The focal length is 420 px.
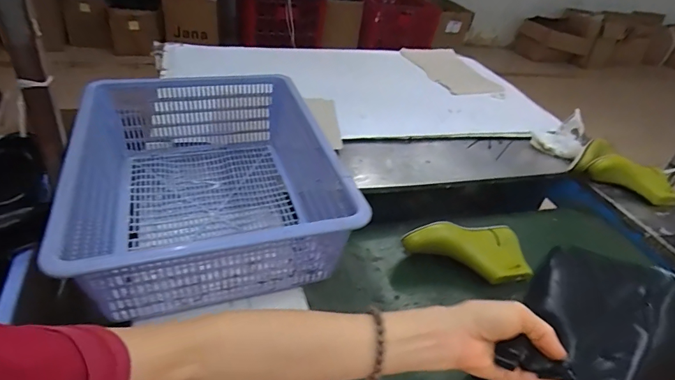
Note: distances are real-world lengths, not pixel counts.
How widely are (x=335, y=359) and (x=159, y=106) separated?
2.144 ft

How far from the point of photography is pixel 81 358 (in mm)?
252

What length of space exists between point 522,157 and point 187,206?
2.784 ft

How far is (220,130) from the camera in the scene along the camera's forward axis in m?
0.87

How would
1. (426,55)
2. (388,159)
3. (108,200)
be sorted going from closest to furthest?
1. (108,200)
2. (388,159)
3. (426,55)

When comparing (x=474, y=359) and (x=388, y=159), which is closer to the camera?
(x=474, y=359)

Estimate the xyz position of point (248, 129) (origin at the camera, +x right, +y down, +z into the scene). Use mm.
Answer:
(-191, -131, 893)

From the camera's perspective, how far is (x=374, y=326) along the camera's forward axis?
1.225 ft

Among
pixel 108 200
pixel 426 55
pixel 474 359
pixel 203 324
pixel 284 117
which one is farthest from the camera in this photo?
pixel 426 55

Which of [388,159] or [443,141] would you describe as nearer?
[388,159]

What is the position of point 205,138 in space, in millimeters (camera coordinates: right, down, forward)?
(-276, -109, 874)

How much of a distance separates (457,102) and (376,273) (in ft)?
2.56

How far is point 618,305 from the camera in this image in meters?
0.41

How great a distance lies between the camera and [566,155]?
3.578 ft

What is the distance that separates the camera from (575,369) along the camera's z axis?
1.271ft

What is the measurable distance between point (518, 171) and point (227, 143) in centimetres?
70.8

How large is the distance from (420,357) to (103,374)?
253 mm

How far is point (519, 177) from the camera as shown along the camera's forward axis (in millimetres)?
1021

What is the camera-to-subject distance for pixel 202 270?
1.669 ft

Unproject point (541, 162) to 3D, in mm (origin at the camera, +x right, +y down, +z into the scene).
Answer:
(550, -75, 1124)

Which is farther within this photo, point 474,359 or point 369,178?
point 369,178

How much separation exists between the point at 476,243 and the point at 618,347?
1.210 ft

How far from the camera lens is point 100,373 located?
255 millimetres
